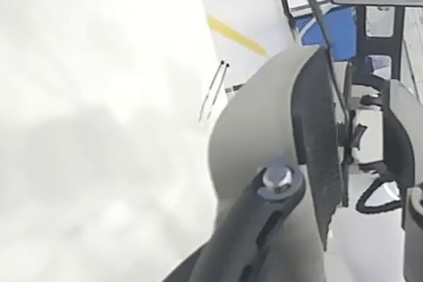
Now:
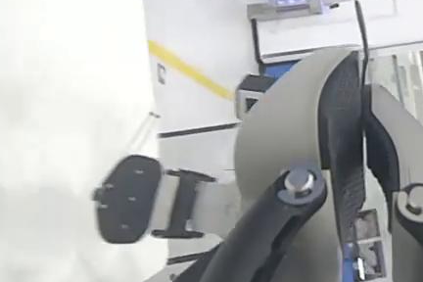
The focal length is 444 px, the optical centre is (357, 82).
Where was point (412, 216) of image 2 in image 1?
on the gripper
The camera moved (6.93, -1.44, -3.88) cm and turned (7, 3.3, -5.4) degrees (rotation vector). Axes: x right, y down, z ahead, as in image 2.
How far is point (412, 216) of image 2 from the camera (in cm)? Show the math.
Same point in image 1: it moves with the camera, so can't triangulate
Estimated depth ≈ 8.4 cm
